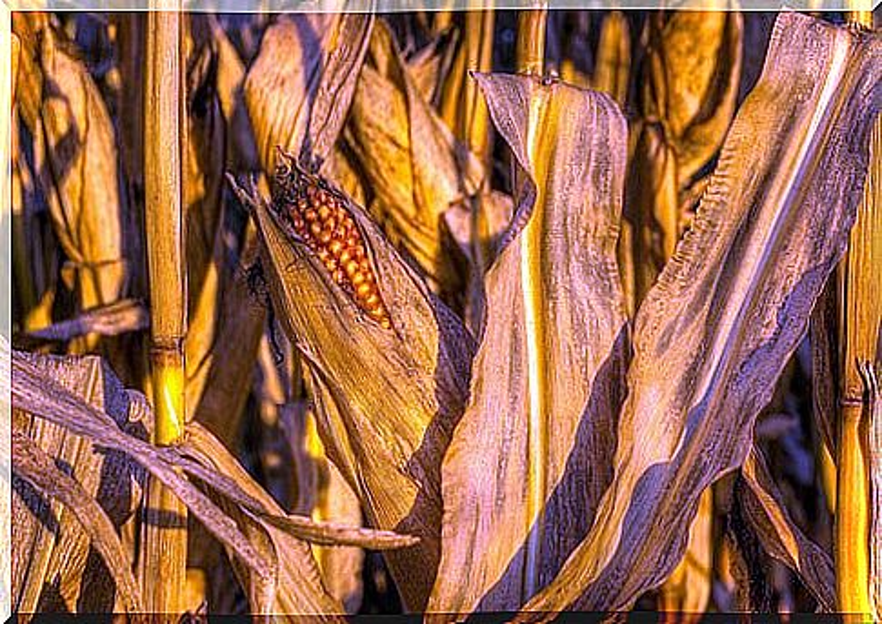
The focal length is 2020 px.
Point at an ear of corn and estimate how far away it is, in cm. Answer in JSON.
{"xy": [375, 377], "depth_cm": 100.8}
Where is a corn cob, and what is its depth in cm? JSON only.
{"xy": [328, 233], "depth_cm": 100.1}
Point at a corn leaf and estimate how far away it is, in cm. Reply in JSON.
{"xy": [539, 355], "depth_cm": 100.8}
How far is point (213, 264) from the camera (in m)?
1.254
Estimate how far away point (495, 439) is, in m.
0.993
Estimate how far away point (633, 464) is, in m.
0.972
